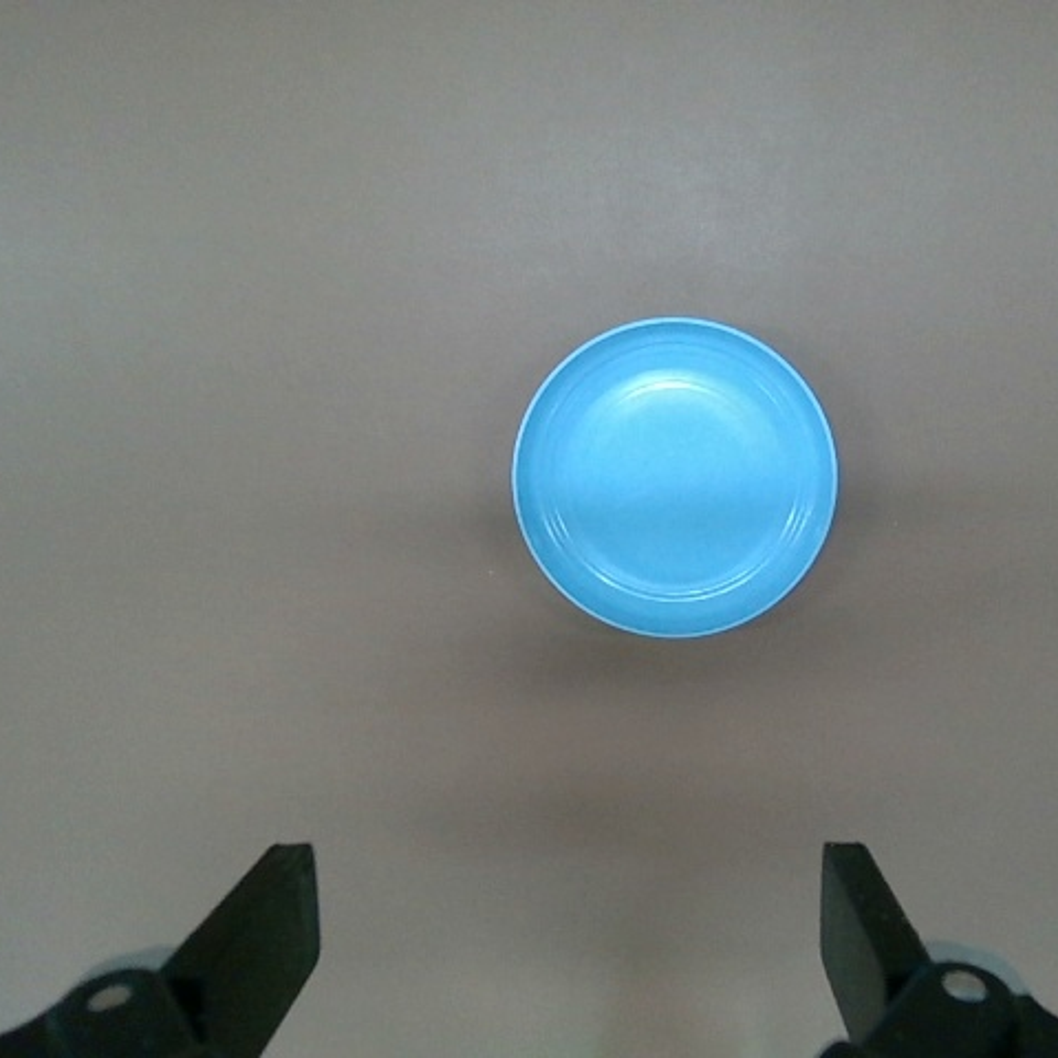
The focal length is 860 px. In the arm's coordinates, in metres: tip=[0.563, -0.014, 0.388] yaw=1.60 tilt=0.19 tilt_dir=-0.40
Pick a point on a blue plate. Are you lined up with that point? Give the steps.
Blue plate: at (675, 450)
Going straight down, the gripper lands at: (658, 477)
Gap right in the image ≈ 0.011 m
Gap up in the image ≈ 0.017 m
Image right, in the arm's axes = (cos(yaw), sin(yaw)) = (cos(1.60), sin(1.60)) = (-0.029, 1.000)
Image up, in the arm's axes = (-sin(yaw), cos(yaw)) = (-1.000, -0.029)
Move = gap right × image right + gap up × image up = 0.011 × (-0.029, 1.000) + 0.017 × (-1.000, -0.029) = (-0.017, 0.011) m
Goal = tip + move = (0.563, -0.014) + (-0.017, 0.011) = (0.546, -0.003) m
Length of the move = √((-0.017)² + 0.011²) = 0.02025 m
Lined up (within 0.02 m)? 0.02025 ≥ 0.02, so no
